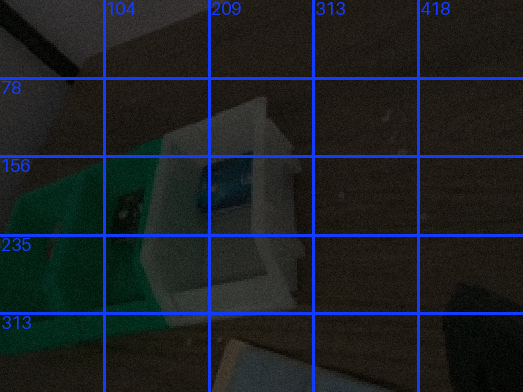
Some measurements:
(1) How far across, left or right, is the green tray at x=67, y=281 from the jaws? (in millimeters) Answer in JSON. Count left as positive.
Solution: {"left_mm": 138}
